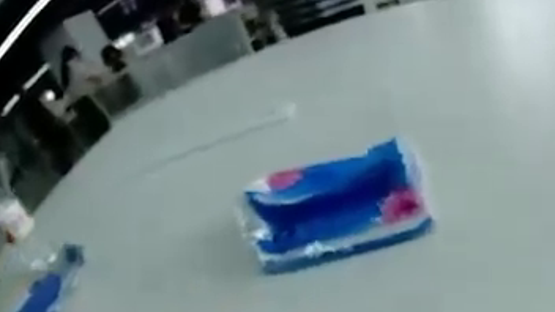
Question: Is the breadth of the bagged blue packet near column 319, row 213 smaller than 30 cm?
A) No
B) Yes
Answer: B)

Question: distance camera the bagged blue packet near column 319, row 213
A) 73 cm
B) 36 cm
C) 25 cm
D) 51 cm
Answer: C)

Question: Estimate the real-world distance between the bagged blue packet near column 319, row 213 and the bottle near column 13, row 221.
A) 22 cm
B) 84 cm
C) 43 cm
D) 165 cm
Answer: C)

